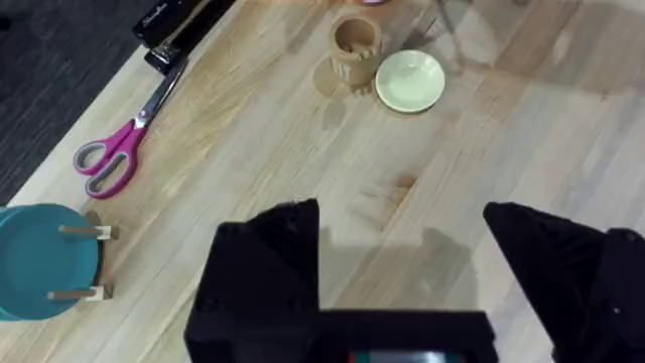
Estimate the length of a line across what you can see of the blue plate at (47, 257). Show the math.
Actual span ≈ 11.1 cm
Opposite edges: (49, 205), (49, 317)
Span in pixels = 317 − 205 = 112 px
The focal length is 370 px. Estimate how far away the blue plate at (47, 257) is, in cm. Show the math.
Depth = focal length × actual span / span in pixels = 370 × 11.1 / 112 = 36.7 cm
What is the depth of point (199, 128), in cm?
45.8
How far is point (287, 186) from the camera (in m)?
0.428
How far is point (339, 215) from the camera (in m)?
0.414
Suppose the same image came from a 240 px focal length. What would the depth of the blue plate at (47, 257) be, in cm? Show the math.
Depth = focal length × actual span / span in pixels = 240 × 11.1 / 112 = 23.8 cm
